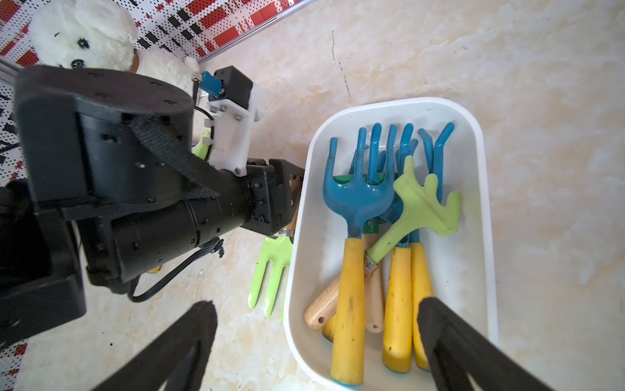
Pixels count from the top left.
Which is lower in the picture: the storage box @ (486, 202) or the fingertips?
The fingertips
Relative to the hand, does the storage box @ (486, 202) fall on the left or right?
Right
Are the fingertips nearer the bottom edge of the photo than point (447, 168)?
Yes
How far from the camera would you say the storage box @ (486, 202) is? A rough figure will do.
Approx. 17 cm
